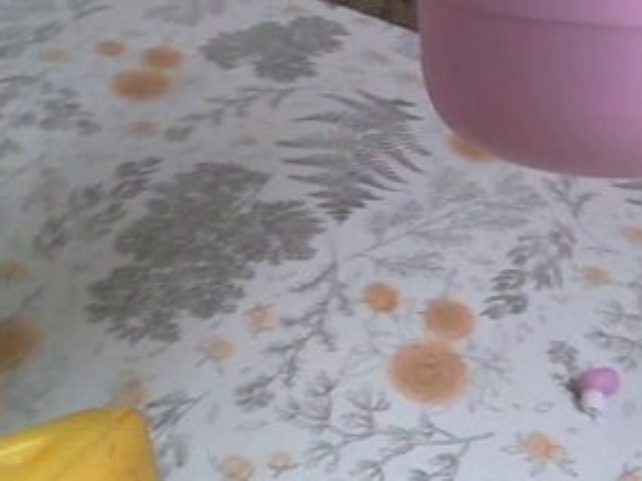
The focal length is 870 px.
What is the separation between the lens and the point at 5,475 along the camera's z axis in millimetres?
84

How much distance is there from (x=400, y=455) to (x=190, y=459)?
92mm

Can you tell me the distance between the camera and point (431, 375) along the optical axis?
45.0cm

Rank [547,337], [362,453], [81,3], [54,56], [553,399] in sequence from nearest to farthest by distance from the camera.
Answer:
[362,453], [553,399], [547,337], [54,56], [81,3]

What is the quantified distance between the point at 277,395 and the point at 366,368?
0.153ft

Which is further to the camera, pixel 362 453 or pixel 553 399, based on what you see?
pixel 553 399

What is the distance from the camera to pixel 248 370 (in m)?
0.443

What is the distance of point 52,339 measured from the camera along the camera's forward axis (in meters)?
0.448

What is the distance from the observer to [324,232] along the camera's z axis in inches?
20.75

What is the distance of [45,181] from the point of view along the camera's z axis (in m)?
0.537

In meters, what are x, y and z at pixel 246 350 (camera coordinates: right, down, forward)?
(-0.035, 0.053, 0.453)

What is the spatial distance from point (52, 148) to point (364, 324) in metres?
0.230

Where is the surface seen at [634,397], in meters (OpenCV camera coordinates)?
(0.164, 0.083, 0.449)

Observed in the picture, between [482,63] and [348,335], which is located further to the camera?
[348,335]

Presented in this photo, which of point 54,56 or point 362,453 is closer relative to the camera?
point 362,453

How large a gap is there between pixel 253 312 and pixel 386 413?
0.091 m

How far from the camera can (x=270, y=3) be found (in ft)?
2.460

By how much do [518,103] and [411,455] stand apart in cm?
34.9

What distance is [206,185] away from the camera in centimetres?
54.7

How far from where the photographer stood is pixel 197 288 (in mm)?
482

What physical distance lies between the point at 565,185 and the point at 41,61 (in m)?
0.378

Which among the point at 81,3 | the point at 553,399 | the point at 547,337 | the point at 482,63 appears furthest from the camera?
the point at 81,3

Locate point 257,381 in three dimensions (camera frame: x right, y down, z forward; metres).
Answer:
(-0.028, 0.067, 0.439)
